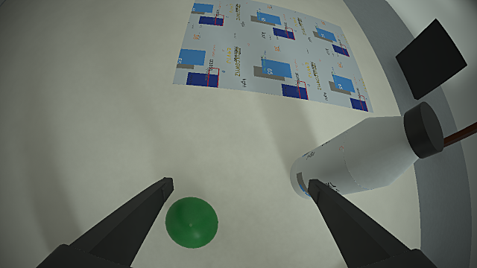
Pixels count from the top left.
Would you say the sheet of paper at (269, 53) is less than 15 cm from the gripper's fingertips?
No.
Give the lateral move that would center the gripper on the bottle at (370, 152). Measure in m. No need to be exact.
0.08 m to the right.
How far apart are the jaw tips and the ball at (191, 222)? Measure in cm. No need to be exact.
4 cm.
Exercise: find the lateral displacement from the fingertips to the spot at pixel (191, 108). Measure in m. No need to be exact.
0.05 m to the left.
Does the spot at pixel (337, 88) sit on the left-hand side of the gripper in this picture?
No.
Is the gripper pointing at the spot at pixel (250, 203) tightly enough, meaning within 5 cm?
Yes.
